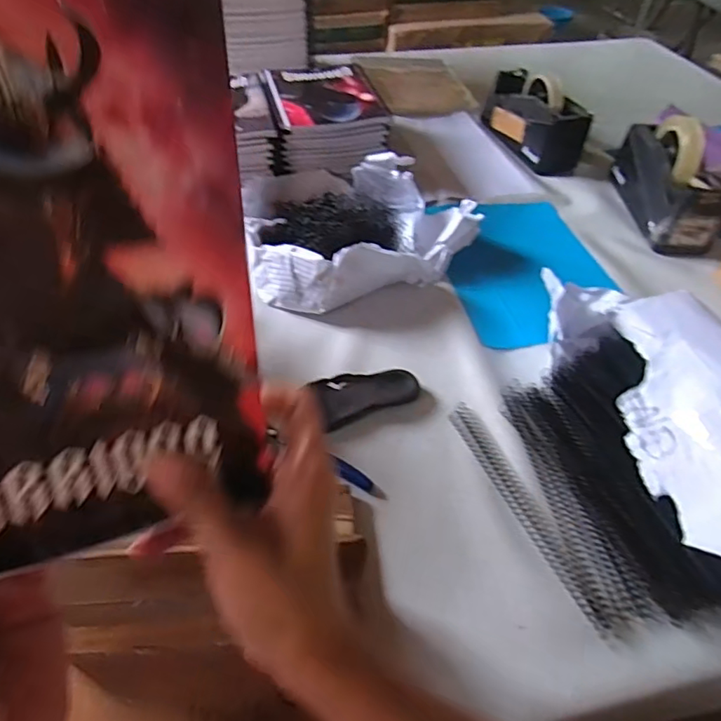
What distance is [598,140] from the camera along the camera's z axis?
127.7 centimetres

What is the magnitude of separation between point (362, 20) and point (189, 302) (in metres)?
1.843

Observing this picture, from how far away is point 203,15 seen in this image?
158 millimetres

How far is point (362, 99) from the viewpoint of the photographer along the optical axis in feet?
2.553

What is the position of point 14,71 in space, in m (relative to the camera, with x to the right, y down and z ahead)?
(-0.099, -0.083, 0.148)

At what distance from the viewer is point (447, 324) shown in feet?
2.050

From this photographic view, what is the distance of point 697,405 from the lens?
0.459 meters

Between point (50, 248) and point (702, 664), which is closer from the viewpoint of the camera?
point (50, 248)

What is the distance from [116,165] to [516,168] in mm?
793

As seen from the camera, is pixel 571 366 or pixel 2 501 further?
pixel 571 366

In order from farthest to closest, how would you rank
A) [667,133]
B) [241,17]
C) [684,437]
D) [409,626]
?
[241,17] > [667,133] > [684,437] > [409,626]

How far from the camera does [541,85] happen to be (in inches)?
33.41

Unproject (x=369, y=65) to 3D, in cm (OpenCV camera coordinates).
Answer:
(1.7, -61.3, 110.6)

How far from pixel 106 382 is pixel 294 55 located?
89.3 cm

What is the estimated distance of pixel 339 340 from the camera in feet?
2.018

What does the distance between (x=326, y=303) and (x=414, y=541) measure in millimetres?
279

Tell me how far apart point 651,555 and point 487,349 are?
0.808ft

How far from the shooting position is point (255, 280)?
652 millimetres

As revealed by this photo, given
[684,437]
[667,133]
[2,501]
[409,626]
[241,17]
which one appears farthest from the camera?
[241,17]

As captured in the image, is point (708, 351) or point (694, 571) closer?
point (694, 571)

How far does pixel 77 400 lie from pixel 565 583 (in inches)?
15.50

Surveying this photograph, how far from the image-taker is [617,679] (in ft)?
1.315

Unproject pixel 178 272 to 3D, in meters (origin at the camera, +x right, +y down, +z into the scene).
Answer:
(-0.066, -0.032, 0.191)
